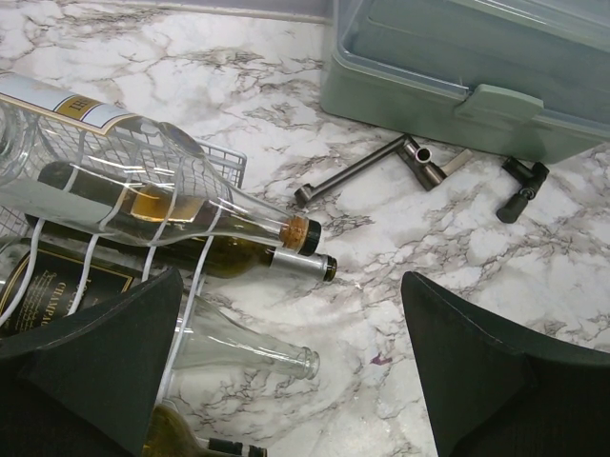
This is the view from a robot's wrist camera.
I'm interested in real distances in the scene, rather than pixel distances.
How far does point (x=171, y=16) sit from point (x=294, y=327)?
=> Roughly 44.5 cm.
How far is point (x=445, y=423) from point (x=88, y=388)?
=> Roughly 9.4 cm.
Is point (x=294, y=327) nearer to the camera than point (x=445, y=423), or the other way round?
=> Point (x=445, y=423).
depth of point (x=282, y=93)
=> Roughly 51.1 cm.
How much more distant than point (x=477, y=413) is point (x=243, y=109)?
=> Roughly 40.3 cm.
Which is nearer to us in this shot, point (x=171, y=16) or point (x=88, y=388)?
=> Point (x=88, y=388).
